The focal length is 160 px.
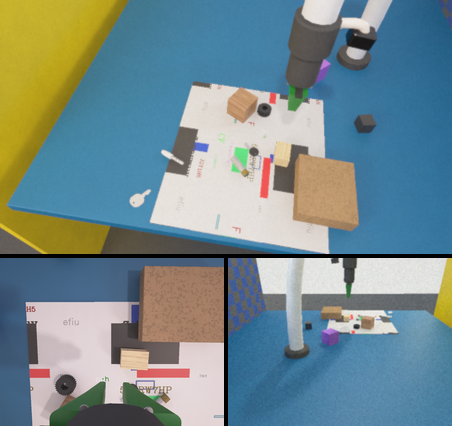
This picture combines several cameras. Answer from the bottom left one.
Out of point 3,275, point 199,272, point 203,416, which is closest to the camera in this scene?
point 199,272

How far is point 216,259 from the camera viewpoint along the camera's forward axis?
0.903ft

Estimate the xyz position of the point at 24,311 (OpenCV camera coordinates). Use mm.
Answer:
(-154, -54, 285)

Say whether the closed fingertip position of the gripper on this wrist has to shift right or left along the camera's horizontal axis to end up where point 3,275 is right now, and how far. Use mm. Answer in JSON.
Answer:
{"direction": "left", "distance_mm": 189}

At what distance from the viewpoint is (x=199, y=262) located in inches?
10.86

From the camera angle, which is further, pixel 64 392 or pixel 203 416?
pixel 203 416

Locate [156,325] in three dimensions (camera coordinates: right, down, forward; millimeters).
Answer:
(68, -25, 246)

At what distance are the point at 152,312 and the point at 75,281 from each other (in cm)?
14.1

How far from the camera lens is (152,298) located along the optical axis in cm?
24.2

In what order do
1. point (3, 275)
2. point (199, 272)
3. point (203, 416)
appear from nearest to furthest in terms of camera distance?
point (199, 272) < point (3, 275) < point (203, 416)

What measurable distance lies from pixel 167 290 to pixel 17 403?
1.077 feet

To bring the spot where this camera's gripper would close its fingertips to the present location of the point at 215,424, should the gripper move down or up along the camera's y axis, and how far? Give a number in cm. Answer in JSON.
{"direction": "down", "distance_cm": 10.7}

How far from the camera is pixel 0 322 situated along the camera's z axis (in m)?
0.287

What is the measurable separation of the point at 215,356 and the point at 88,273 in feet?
0.876

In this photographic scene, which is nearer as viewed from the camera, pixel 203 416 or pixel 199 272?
pixel 199 272

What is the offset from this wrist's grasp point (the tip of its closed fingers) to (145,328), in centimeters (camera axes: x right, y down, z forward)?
(4.9, -6.7, 8.6)

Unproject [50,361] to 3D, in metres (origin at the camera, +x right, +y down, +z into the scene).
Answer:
(-0.110, 0.035, 0.291)

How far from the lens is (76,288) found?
0.281 meters

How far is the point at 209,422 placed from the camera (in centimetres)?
30.2

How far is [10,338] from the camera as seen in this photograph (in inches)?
11.41

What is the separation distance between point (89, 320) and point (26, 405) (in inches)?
7.78

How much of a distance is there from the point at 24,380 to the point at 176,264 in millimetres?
338

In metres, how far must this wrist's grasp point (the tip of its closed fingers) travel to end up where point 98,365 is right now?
0.134

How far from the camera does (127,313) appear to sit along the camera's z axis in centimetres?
28.2

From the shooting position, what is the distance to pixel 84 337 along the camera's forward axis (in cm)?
28.6

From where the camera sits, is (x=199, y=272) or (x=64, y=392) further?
(x=64, y=392)

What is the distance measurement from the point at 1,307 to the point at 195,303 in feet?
1.055
